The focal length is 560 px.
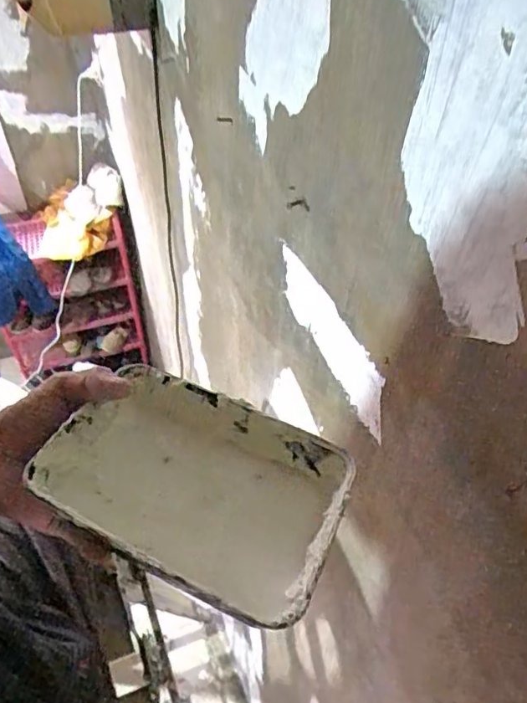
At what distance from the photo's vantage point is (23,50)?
201.1 centimetres

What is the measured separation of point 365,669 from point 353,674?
53 millimetres

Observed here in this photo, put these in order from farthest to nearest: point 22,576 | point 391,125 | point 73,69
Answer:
point 73,69
point 22,576
point 391,125

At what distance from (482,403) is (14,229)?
7.999 ft

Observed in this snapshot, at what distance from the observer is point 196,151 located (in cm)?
83.3

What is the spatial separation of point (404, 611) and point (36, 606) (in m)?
0.306

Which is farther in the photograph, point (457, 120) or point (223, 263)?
point (223, 263)

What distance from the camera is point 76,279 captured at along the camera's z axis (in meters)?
2.410

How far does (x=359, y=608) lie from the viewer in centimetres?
61.4

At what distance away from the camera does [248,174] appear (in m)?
0.614

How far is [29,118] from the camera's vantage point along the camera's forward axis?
2.312 metres

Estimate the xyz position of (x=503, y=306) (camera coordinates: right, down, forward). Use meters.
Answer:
(0.117, -0.022, 0.278)

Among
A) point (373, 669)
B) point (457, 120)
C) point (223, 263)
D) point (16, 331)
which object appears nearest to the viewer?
point (457, 120)

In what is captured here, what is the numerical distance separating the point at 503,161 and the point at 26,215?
247.9 cm

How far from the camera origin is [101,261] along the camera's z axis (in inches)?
93.29

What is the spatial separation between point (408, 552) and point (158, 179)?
95.4 centimetres

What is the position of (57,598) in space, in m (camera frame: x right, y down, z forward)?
(-0.167, 0.201, 0.453)

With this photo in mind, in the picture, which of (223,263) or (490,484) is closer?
(490,484)

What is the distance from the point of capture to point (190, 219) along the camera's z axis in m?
0.975

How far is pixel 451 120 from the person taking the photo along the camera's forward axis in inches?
11.03

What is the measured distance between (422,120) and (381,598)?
432mm

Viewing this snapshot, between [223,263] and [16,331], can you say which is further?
[16,331]

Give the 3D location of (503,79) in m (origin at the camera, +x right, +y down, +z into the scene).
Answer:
(0.104, -0.118, 0.248)
